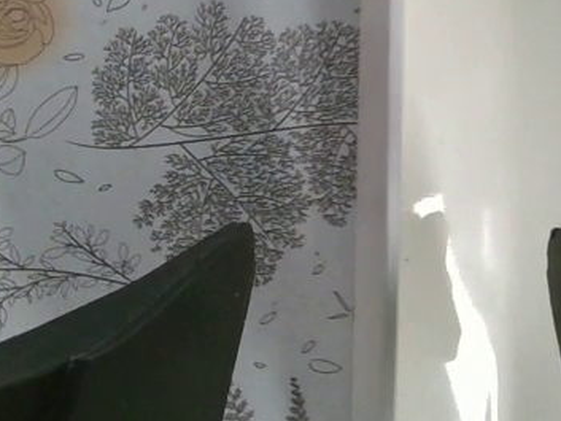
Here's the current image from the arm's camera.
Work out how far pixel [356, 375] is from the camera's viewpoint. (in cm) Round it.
22 centimetres

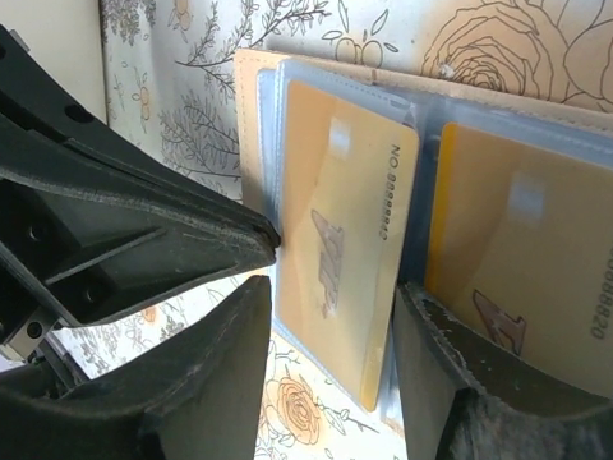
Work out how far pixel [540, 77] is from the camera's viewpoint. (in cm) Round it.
11 centimetres

